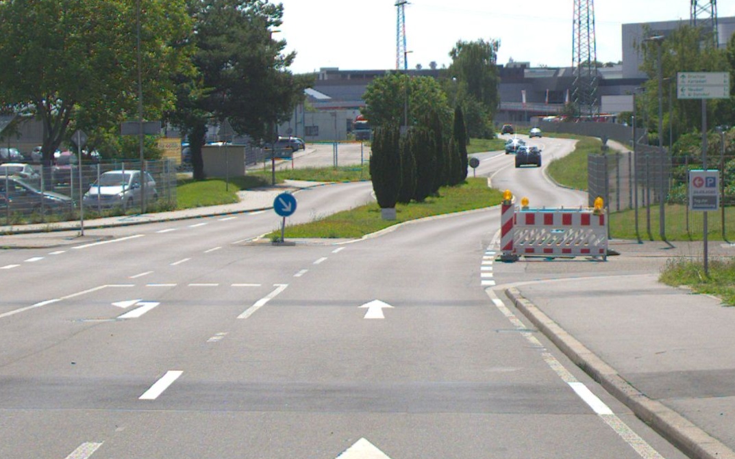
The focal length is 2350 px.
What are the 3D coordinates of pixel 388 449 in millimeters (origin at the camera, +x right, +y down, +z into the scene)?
(131, 1349, 14452)

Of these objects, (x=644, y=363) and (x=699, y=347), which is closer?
(x=644, y=363)

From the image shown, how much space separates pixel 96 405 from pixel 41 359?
5271 mm

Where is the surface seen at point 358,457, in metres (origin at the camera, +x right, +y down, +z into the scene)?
(-0.05, 1.35, 13.92)

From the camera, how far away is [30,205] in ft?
251

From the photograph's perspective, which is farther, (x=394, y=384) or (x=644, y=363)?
(x=644, y=363)

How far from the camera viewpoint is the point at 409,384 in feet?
62.9

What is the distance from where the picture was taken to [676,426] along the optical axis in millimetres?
15532

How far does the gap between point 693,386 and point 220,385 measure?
3.78 m

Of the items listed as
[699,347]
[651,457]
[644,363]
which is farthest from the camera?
[699,347]

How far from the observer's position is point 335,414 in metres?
16.8

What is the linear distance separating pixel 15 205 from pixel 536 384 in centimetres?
5793

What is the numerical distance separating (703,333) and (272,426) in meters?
9.39

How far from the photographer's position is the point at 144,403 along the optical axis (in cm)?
1732

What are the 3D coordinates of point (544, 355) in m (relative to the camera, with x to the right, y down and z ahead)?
(1.72, 1.22, 22.89)

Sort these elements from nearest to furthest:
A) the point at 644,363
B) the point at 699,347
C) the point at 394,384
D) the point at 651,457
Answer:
the point at 651,457, the point at 394,384, the point at 644,363, the point at 699,347

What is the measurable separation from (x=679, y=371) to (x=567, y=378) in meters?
1.11

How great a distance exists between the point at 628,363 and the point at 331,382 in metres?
2.79

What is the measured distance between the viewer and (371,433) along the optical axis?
15.4 m

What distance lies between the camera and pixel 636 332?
2458cm

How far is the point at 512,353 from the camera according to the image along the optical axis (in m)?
23.2

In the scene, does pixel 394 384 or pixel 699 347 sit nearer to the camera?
pixel 394 384

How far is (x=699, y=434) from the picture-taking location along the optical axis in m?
14.5
